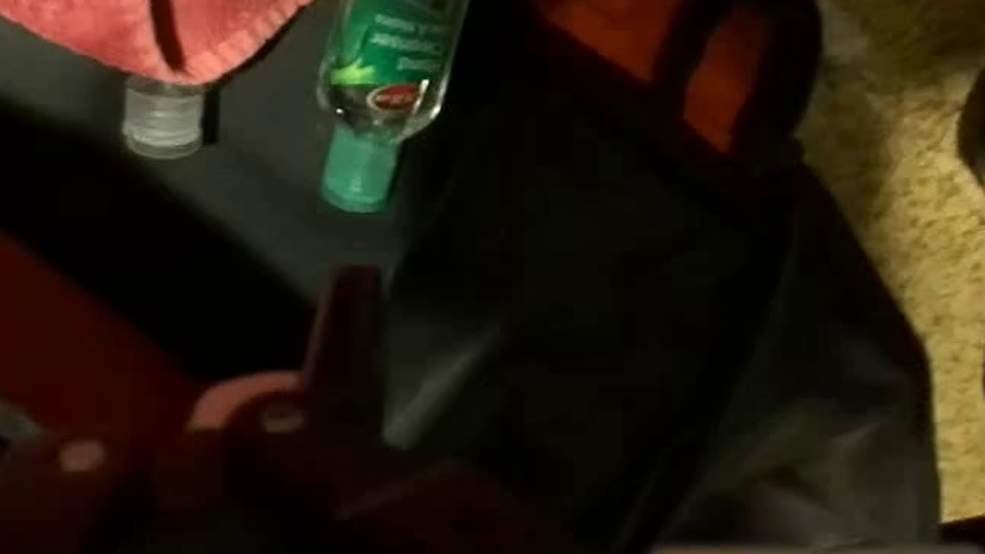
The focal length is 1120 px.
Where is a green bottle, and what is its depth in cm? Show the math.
Pixel: (404, 0)
Opposite edges: (337, 21), (454, 52)
Size in pixels = sqrt((454 - 337)**2 + (52 - 21)**2) = 121 px
Actual size ~ 3.7 cm
Distance from the camera = focal length * actual size / size in pixels = 1120 * 3.7 / 121 = 34.2 cm
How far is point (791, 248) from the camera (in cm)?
31.2
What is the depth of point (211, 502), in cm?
11.0
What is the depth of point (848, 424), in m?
0.334
